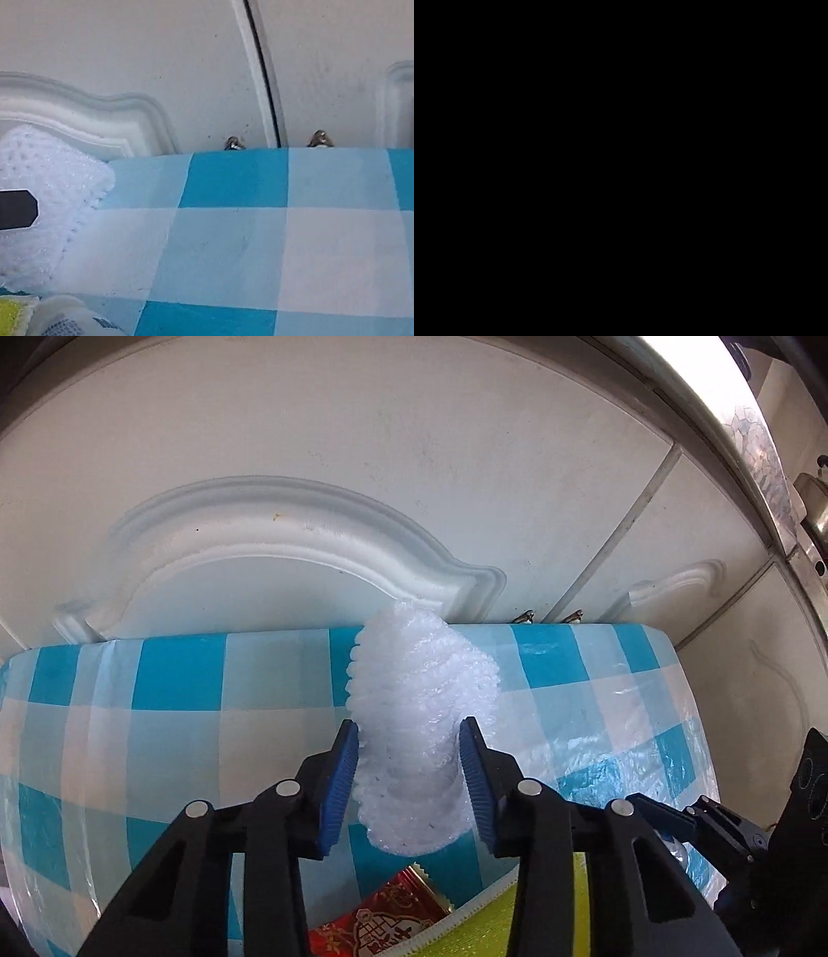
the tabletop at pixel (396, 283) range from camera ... 0.14 metres
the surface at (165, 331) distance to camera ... 0.14 metres
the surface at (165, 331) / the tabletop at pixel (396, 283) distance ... 0.10 metres
